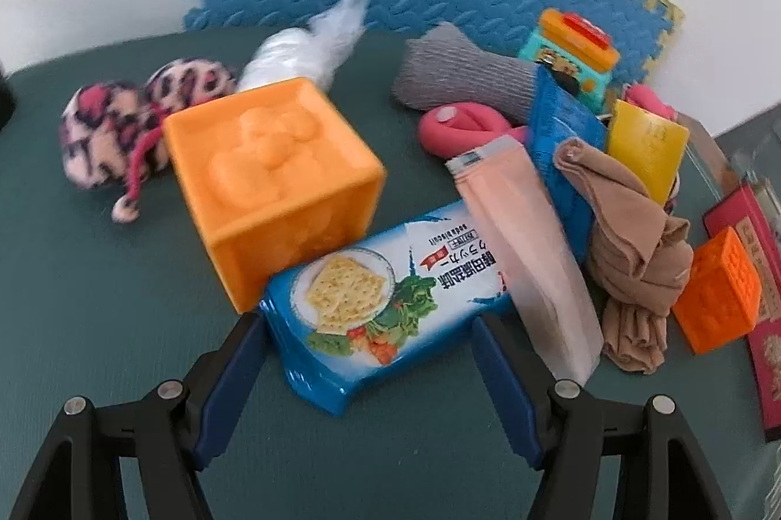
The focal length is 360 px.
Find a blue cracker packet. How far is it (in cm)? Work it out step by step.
Location: (352, 316)
Edge pixels: (359, 242), (409, 366)
Apparent size = sqrt((409 - 359)^2 + (366 - 242)^2) = 134 px
Real size ≈ 4.5 cm
Depth = focal length * real size / apparent size = 360 * 4.5 / 134 = 12.1 cm
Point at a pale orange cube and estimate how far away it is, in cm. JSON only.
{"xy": [281, 185], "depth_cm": 9.9}
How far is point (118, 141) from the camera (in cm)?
12.3
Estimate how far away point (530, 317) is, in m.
0.12
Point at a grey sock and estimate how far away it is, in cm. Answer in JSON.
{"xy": [445, 68], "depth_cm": 17.9}
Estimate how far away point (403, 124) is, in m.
0.20
